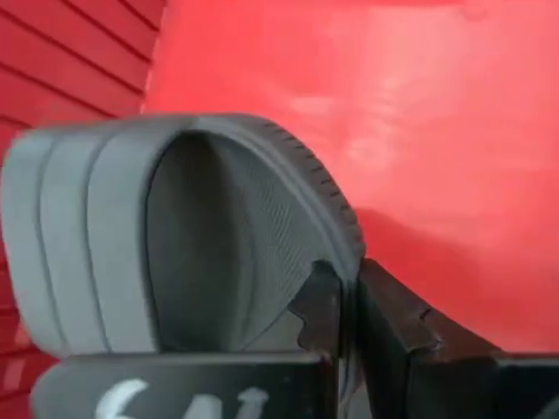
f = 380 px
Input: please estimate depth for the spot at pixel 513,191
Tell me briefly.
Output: Maybe 22.9 cm.
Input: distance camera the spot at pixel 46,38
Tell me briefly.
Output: Its depth is about 28.0 cm.
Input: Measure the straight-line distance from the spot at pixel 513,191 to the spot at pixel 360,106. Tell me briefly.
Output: Somewhere around 12.3 cm.
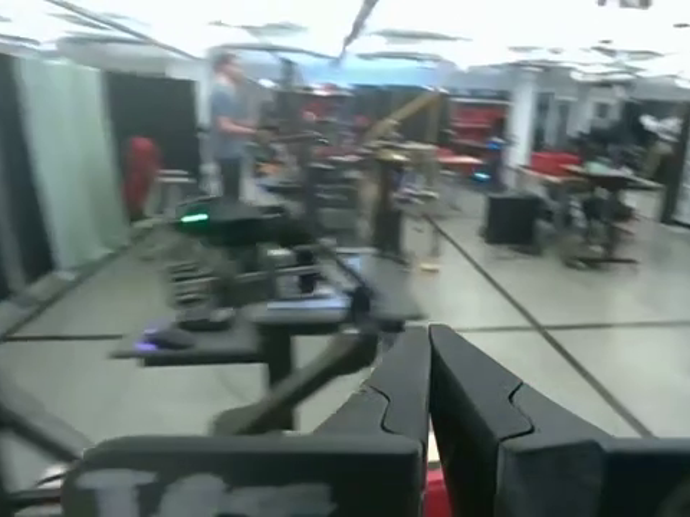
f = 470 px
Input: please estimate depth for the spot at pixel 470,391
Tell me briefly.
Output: Maybe 7.1 cm.
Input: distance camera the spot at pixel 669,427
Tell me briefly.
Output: Its depth is about 232.7 cm.
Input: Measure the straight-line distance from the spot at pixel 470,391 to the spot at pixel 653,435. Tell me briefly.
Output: Somewhere around 285.6 cm.
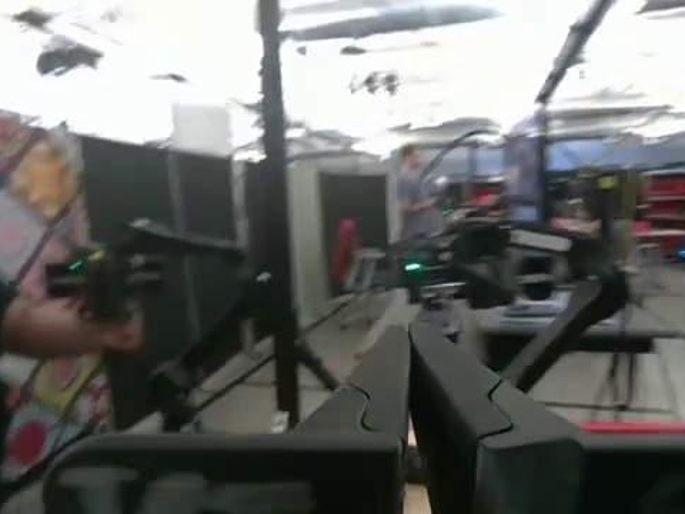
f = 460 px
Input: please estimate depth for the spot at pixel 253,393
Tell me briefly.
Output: Maybe 350.8 cm.
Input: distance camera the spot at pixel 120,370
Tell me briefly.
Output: Its depth is about 285.9 cm.
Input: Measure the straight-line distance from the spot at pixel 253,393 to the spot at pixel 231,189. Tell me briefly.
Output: Somewhere around 163.8 cm.
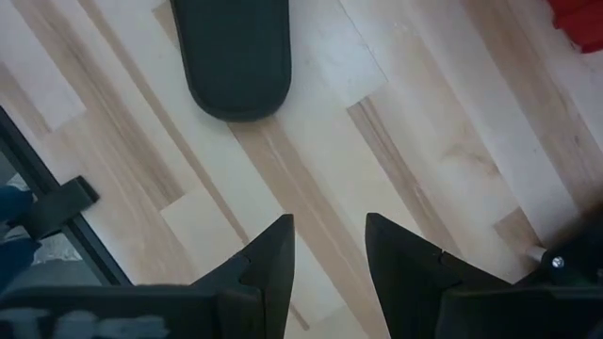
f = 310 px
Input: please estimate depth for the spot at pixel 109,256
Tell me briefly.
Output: Maybe 25.7 cm.
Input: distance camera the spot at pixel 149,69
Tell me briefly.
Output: Its depth is about 24.8 cm.
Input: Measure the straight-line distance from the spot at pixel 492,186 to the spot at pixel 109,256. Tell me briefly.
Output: Somewhere around 33.8 cm.
